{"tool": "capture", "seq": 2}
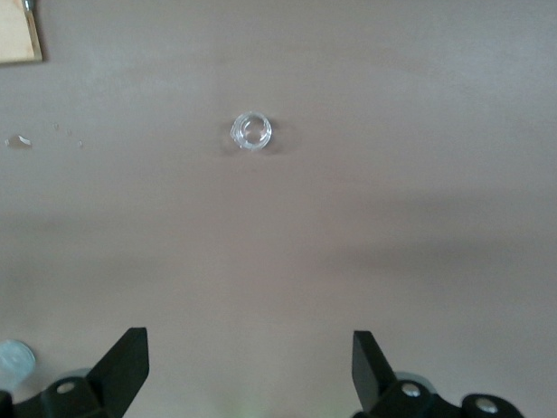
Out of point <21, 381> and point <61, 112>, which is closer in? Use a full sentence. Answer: The nearer to the camera, of point <21, 381> and point <61, 112>, is point <61, 112>.
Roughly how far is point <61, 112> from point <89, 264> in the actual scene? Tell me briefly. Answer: Point <61, 112> and point <89, 264> sit about 23.2 cm from each other.
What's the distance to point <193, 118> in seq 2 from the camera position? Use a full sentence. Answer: In camera coordinates, point <193, 118> in seq 2 has a depth of 49.3 cm.
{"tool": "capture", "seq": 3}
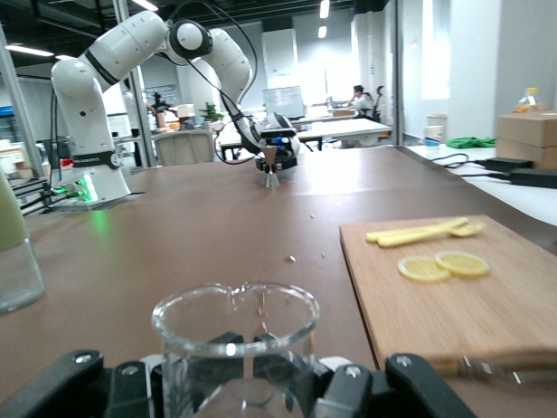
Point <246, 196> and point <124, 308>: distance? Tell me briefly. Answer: The estimated distance from point <124, 308> to point <246, 196> is 54.5 cm.
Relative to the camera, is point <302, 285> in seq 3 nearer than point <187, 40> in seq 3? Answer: Yes.
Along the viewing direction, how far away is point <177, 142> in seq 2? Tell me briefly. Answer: The depth of point <177, 142> in seq 2 is 50.1 cm.
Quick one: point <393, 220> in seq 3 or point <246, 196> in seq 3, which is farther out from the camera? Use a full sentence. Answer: When point <246, 196> in seq 3 and point <393, 220> in seq 3 are compared by camera distance, the farther is point <246, 196> in seq 3.
